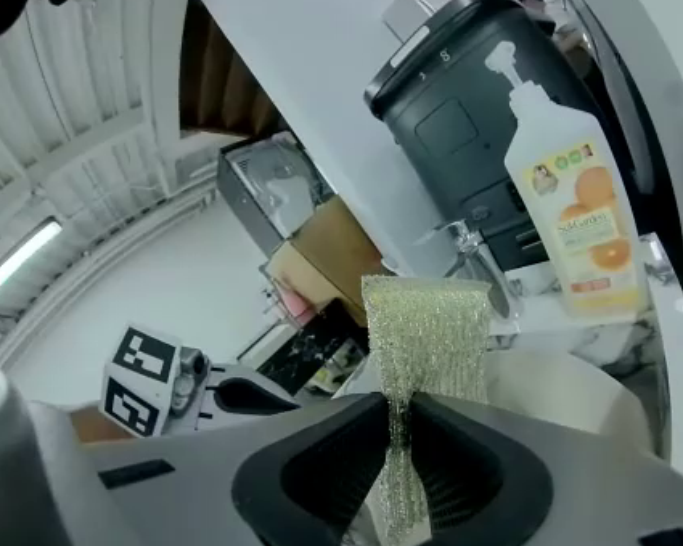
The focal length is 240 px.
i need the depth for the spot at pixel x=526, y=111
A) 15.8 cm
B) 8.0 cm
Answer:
A) 15.8 cm
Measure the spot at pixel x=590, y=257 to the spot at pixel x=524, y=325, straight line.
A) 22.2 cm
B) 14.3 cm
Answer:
B) 14.3 cm
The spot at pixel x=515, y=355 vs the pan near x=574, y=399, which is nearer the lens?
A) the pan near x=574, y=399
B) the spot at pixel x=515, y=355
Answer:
A) the pan near x=574, y=399
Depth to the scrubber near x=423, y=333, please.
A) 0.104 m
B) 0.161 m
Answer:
A) 0.104 m
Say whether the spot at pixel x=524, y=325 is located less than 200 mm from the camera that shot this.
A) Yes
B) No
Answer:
B) No
